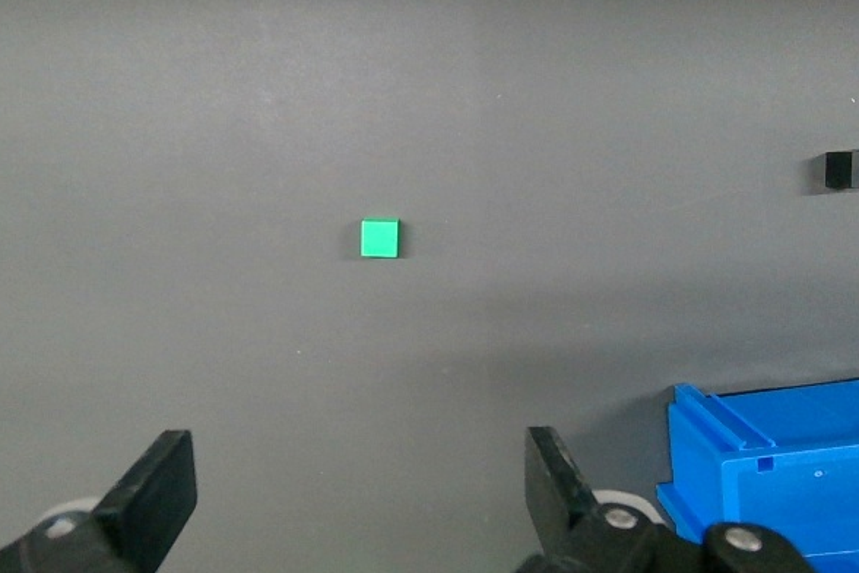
**Question:** Determine how far the end effector tips are from the green cube located at x=379, y=231.
A: 16 in
B: 23 in
C: 32 in
**Answer:** A

